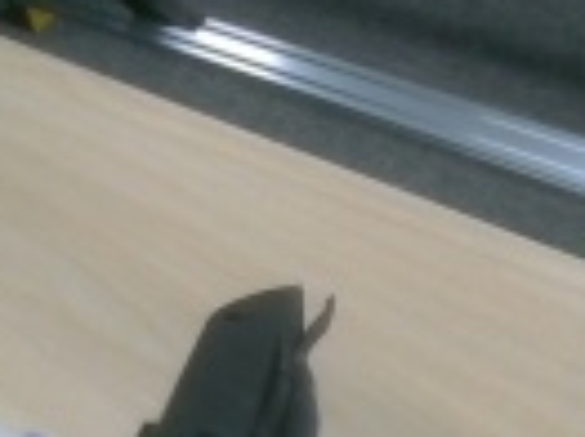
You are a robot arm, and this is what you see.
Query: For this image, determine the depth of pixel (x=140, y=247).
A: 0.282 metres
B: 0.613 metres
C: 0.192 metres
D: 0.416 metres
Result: D
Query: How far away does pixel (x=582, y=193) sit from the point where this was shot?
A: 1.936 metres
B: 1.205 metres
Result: B
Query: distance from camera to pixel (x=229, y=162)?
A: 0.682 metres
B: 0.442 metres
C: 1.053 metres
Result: B
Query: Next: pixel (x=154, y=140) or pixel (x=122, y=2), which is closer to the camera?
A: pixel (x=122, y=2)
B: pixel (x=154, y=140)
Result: B
